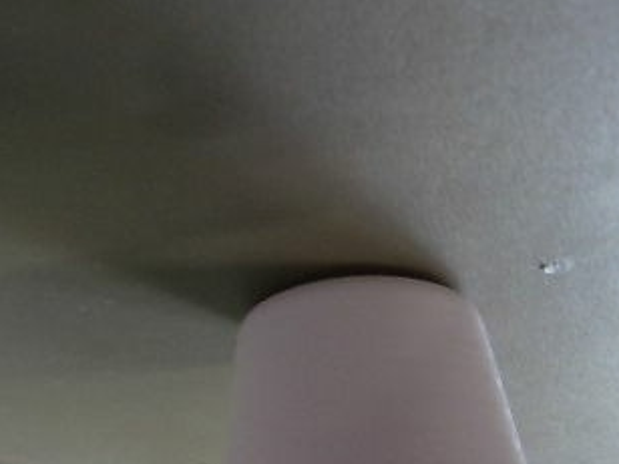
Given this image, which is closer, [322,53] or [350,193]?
[322,53]

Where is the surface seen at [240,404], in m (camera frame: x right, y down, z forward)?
(-0.014, 0.035, 0.194)

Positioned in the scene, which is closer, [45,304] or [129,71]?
[129,71]

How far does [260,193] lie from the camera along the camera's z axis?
17.4 centimetres

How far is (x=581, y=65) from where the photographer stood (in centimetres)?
14.1

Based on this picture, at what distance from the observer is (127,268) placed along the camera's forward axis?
0.664 feet

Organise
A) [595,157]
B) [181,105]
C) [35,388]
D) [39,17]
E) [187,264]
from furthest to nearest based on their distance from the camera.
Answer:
[35,388] → [187,264] → [595,157] → [181,105] → [39,17]

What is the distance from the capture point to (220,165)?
6.45 inches

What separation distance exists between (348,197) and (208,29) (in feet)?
0.19

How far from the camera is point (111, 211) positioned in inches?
7.02

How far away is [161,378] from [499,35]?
175 mm

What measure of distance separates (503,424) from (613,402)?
143mm

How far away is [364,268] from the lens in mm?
207

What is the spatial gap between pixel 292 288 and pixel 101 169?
6.5 centimetres

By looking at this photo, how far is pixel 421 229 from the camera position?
0.19 metres

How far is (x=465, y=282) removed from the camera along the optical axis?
0.709 feet

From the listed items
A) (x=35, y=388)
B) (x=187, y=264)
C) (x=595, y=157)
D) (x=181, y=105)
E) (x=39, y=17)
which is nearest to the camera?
(x=39, y=17)

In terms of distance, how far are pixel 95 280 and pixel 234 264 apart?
3.2cm

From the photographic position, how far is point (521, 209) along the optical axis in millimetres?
184

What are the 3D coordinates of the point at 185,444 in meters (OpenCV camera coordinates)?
(-0.046, 0.078, 0.351)

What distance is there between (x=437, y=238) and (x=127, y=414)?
0.516 feet

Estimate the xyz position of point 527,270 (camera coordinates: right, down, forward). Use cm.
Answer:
(4.8, 0.8, 21.1)

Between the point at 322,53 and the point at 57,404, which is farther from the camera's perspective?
the point at 57,404
